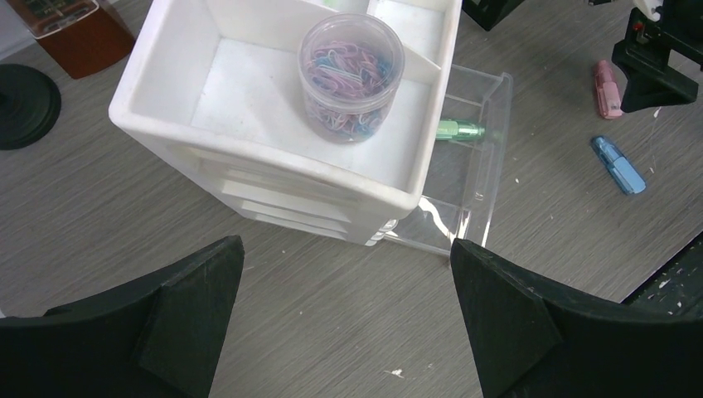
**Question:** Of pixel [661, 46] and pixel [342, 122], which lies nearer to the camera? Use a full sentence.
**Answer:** Of pixel [661, 46] and pixel [342, 122], the shallower in depth is pixel [342, 122].

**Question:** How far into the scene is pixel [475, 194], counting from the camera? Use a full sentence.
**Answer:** The range from the camera to pixel [475, 194] is 0.452 meters.

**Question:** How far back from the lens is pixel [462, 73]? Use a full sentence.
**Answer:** Looking through the camera, pixel [462, 73] is about 0.488 meters away.

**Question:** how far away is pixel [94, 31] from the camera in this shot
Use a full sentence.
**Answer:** Pixel [94, 31] appears at a camera distance of 0.422 meters.

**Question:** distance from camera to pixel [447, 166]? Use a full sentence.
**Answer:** The distance between the lens and pixel [447, 166] is 0.458 meters.

